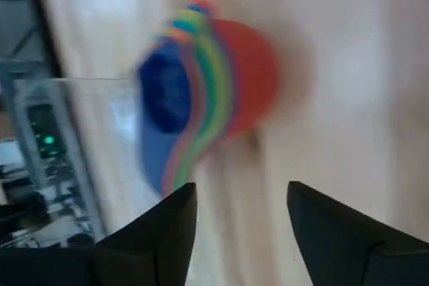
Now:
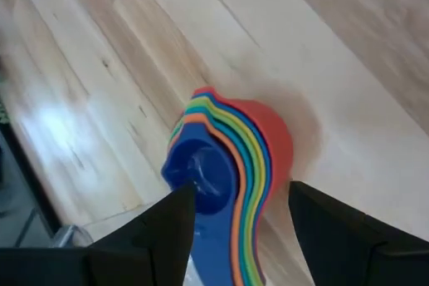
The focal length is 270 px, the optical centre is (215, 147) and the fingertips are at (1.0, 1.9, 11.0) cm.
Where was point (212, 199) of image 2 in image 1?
[173, 118]
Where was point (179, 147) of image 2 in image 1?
[155, 57]
